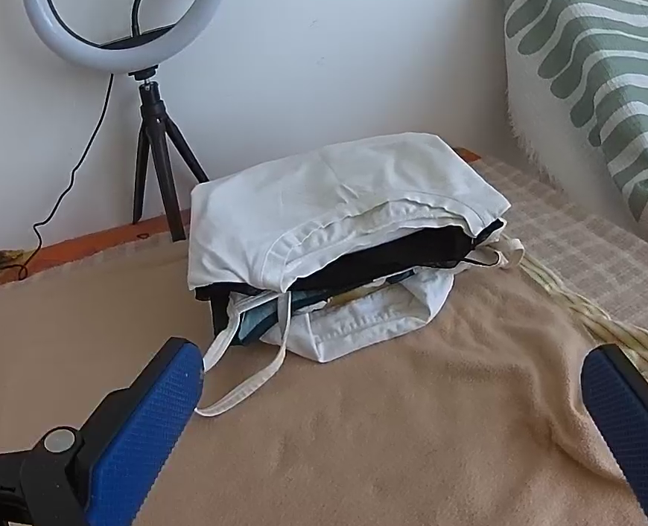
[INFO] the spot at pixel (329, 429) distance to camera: 12.1 inches
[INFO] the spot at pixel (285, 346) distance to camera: 14.3 inches
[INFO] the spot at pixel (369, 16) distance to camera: 23.5 inches
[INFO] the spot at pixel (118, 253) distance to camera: 21.5 inches
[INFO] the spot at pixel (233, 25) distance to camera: 21.5 inches
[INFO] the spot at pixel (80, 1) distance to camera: 18.0 inches
